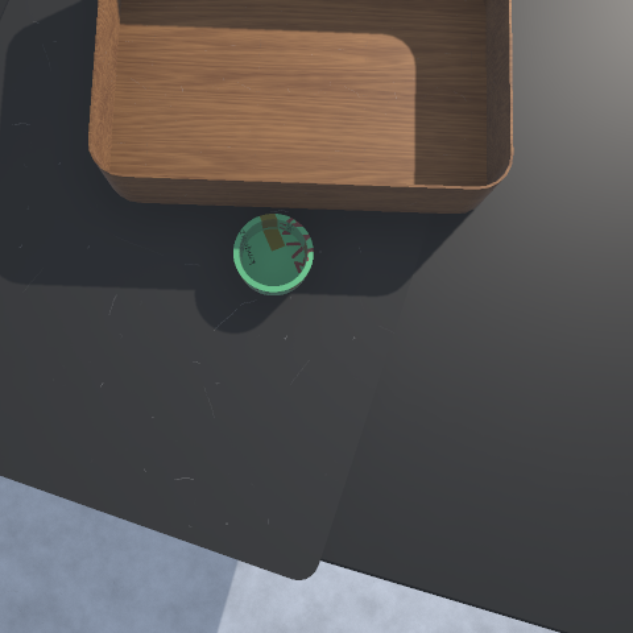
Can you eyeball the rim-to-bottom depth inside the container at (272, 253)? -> 2 centimetres
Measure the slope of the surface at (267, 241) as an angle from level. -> 0 degrees
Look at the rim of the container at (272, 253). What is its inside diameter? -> 5 centimetres
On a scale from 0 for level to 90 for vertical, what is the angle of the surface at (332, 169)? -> 0 degrees
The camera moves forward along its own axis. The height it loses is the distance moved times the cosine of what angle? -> 9 degrees
